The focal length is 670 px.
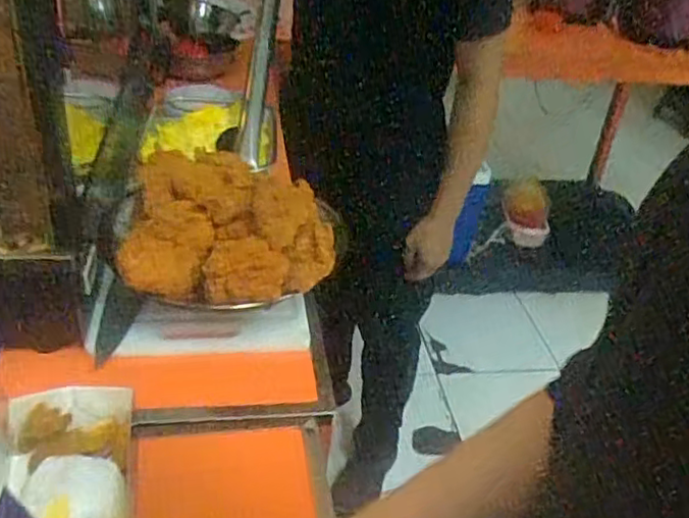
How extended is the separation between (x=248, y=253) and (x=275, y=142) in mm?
387

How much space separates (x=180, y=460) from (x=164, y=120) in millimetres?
674

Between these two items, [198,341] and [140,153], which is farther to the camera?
[140,153]

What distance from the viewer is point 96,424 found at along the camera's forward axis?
64.1 cm

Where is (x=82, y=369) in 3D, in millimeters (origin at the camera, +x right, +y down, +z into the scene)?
(-294, 124, 756)

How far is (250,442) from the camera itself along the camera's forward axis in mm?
683

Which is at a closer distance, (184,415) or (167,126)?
(184,415)

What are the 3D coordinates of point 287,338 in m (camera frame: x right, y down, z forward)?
(-0.067, 0.094, 0.801)

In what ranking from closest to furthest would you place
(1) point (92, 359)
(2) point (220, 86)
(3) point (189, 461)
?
(3) point (189, 461)
(1) point (92, 359)
(2) point (220, 86)

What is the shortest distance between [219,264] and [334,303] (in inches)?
5.12

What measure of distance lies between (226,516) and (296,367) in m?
0.19

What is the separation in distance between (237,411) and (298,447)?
0.07 metres

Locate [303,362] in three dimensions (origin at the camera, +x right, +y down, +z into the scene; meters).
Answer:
(-0.050, 0.125, 0.815)

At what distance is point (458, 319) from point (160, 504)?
1.211 ft

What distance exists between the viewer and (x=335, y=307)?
0.73 m

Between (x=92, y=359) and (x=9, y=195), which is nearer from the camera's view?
(x=9, y=195)

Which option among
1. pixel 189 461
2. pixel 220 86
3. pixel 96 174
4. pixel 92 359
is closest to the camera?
pixel 189 461

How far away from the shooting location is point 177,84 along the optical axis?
1108mm

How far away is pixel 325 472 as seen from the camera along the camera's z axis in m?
0.70

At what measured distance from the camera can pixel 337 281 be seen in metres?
0.72

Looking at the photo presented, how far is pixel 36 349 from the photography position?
2.475 feet

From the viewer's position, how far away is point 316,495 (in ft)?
2.31

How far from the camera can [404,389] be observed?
0.74 meters
